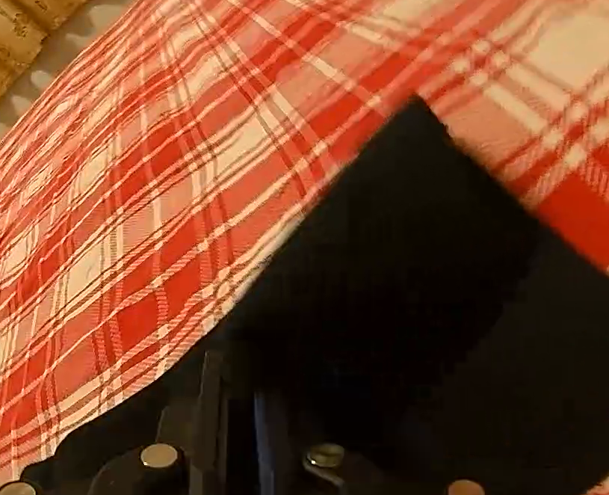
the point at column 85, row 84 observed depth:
82 cm.
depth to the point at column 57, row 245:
41 cm.
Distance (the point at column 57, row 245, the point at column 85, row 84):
57 cm.
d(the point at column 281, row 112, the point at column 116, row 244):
16 cm.
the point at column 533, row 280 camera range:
14 cm.
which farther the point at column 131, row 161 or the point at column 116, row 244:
The point at column 131, row 161.
